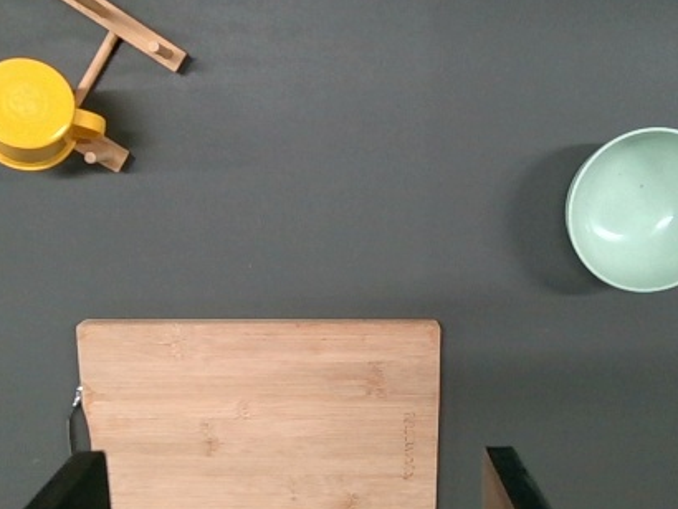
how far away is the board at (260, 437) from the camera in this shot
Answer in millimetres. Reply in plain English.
Looks like 594 millimetres.
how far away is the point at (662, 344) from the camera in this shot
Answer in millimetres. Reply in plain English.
Depth: 587 millimetres.
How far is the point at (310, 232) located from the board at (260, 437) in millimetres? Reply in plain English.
It comes to 196 millimetres.
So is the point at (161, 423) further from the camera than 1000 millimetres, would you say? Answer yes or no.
no
